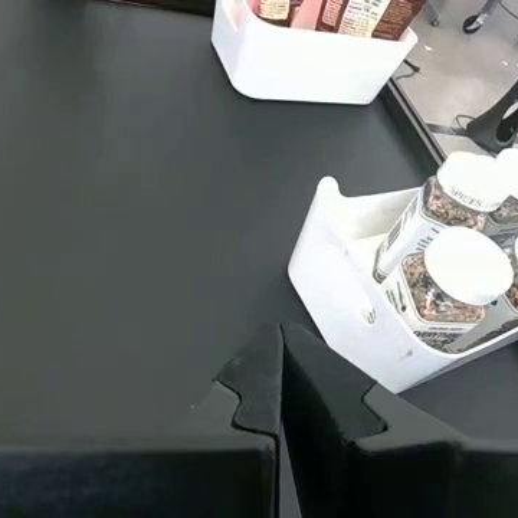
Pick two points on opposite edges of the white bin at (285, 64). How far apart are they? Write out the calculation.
Real size ~ 20.1 cm
Opposite edges: (212, 43), (392, 74)
Apparent size = sqrt((392 - 212)**2 + (74 - 43)**2) = 183 px
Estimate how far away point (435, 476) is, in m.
0.038
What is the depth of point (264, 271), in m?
0.354
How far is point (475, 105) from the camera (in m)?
2.442
